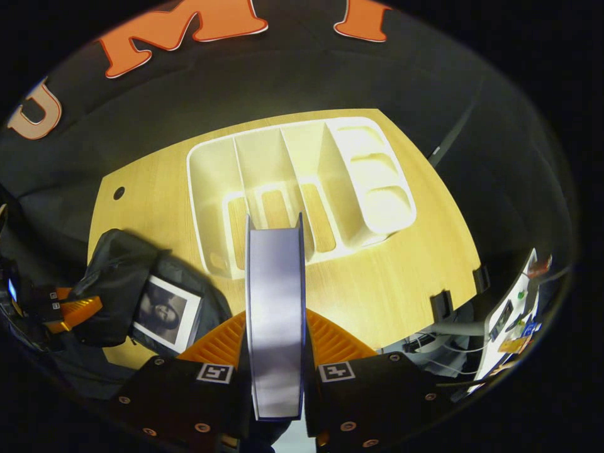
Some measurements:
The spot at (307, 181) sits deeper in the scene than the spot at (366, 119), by 141 millimetres.
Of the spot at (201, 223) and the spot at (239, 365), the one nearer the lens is the spot at (239, 365).
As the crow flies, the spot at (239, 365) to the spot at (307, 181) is 429 millimetres.
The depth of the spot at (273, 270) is 119 millimetres.
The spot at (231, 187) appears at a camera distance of 422 millimetres.
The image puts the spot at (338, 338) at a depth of 99 millimetres.
